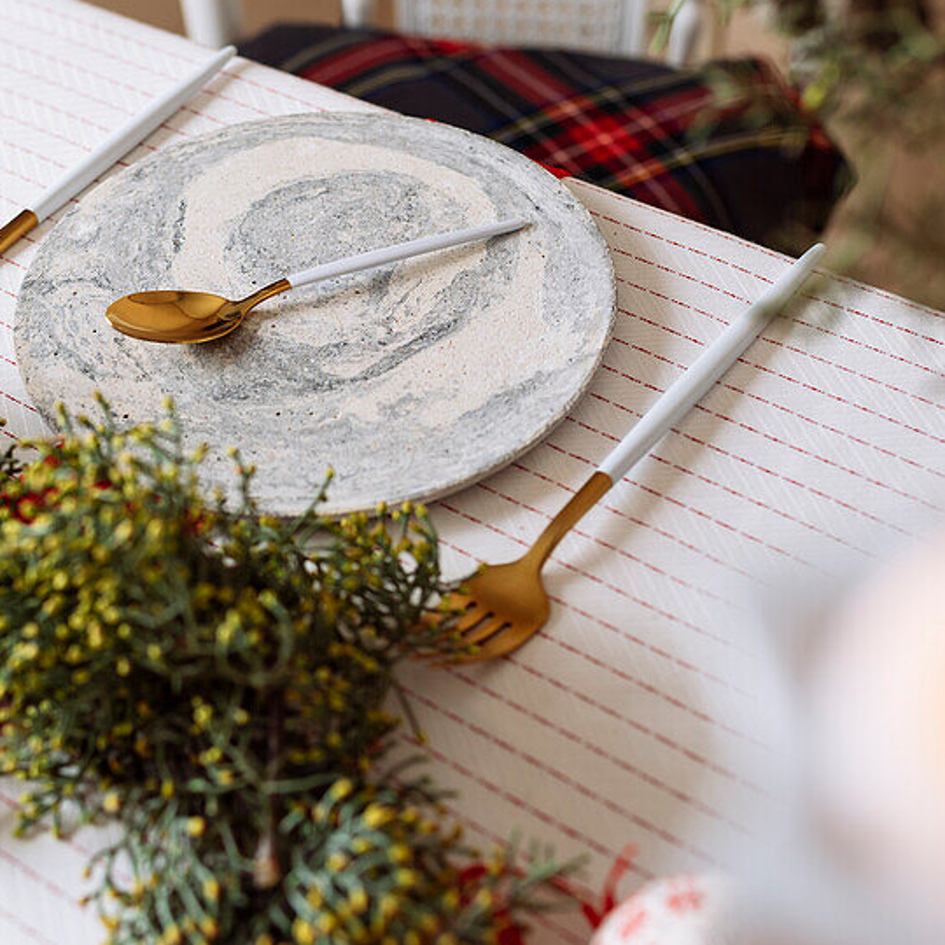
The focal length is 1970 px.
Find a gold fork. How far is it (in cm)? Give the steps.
Location: (517, 583)
Edges: (448, 660), (818, 244)
Apparent size = sqrt((818 - 448)^2 + (660 - 244)^2) = 557 px
Actual size: about 20.8 cm
Distance from the camera = focal length * actual size / apparent size = 1970 * 20.8 / 557 = 73.6 cm
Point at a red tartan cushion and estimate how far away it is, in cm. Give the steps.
Location: (599, 118)
Edges: (245, 42), (846, 181)
Apparent size = sqrt((846 - 245)^2 + (181 - 42)^2) = 617 px
Actual size: about 38.0 cm
Distance from the camera = focal length * actual size / apparent size = 1970 * 38.0 / 617 = 121.3 cm
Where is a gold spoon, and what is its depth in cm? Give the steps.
Location: (233, 314)
Edges: (118, 329), (529, 221)
Apparent size = sqrt((529 - 118)^2 + (329 - 221)^2) = 425 px
Actual size: about 17.6 cm
Distance from the camera = focal length * actual size / apparent size = 1970 * 17.6 / 425 = 81.6 cm
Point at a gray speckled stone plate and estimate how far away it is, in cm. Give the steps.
Location: (343, 338)
Edges: (21, 293), (609, 315)
Apparent size = sqrt((609 - 21)^2 + (315 - 293)^2) = 588 px
Actual size: about 24.4 cm
Distance from the camera = focal length * actual size / apparent size = 1970 * 24.4 / 588 = 81.7 cm
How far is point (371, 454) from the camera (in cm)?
76.3
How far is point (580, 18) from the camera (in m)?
1.405
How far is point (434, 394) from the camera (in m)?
0.781
